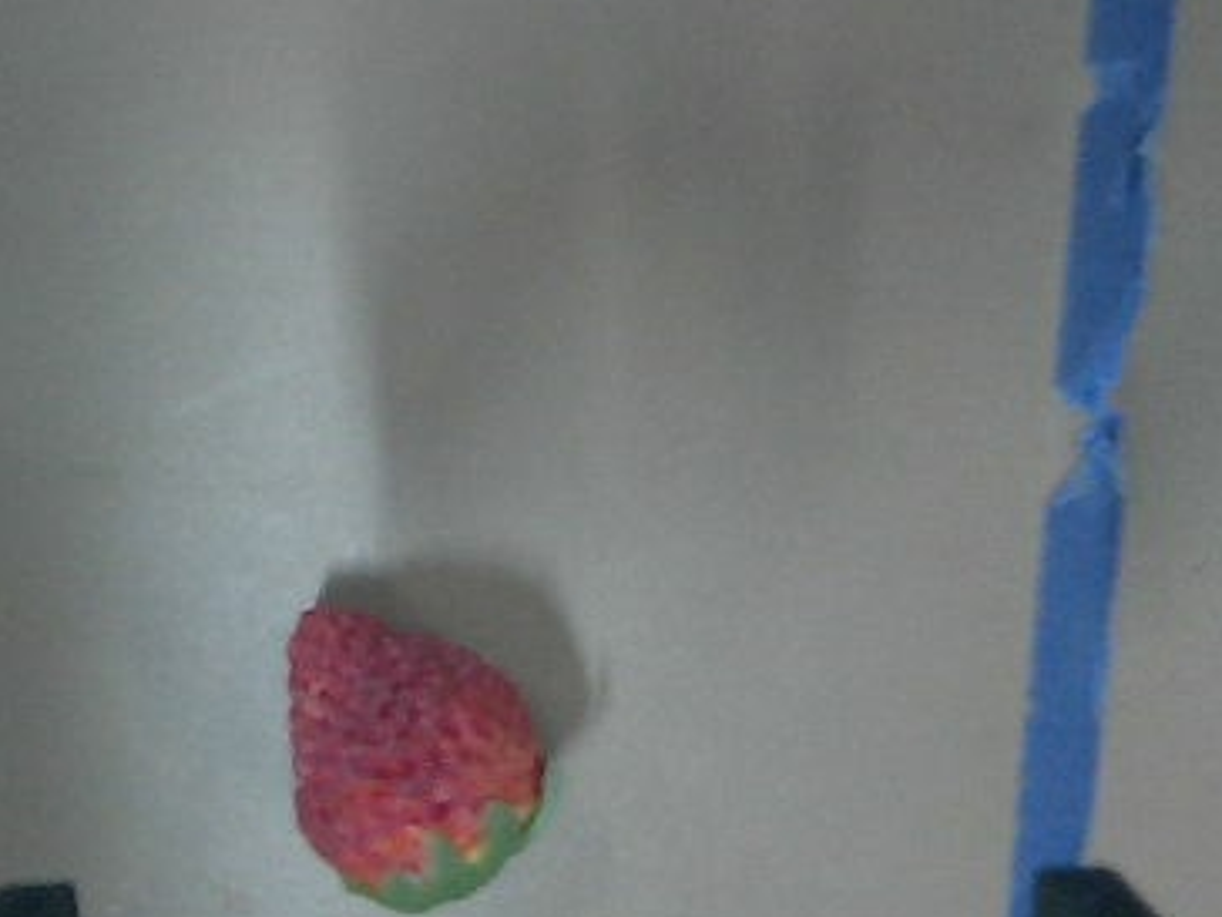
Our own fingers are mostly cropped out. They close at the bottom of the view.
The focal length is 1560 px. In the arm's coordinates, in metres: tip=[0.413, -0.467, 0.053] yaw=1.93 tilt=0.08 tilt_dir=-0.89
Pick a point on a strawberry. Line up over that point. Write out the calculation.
Strawberry: at (411, 733)
Going straight down, the gripper lands at: (548, 789)
Offset right in the image ≈ -0.016 m
Offset up in the image ≈ 0.009 m
Image right, in the arm's axes = (cos(yaw), sin(yaw)) = (cos(1.93), sin(1.93)) = (-0.352, 0.936)
Image up, in the arm's axes = (-sin(yaw), cos(yaw)) = (-0.936, -0.352)
Move = offset right × image right + offset up × image up = -0.016 × (-0.352, 0.936) + 0.009 × (-0.936, -0.352) = (-0.003, -0.018) m
New position = tip + move = (0.413, -0.467) + (-0.003, -0.018) = (0.410, -0.485) m
Distance to move = √((-0.003)² + (-0.018)²) = 0.018 m
Lined up before moving (within 0.02 m)? 0.018 < 0.02, so yes
